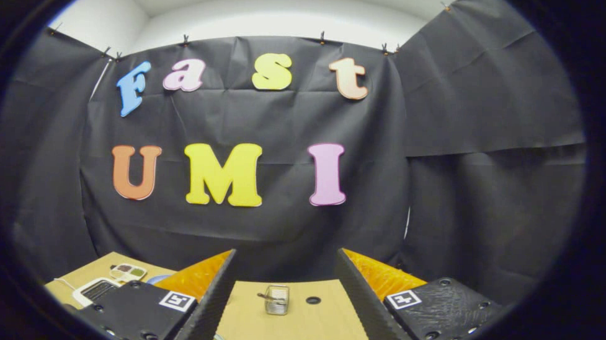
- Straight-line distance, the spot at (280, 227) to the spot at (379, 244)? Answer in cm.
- 50.4 cm
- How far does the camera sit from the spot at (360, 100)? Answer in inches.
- 35.4 in
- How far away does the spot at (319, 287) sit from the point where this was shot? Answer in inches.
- 27.5 in
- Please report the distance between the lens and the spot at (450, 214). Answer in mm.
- 611 mm
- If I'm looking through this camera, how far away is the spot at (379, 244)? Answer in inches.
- 34.6 in
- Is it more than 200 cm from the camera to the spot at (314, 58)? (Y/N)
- N
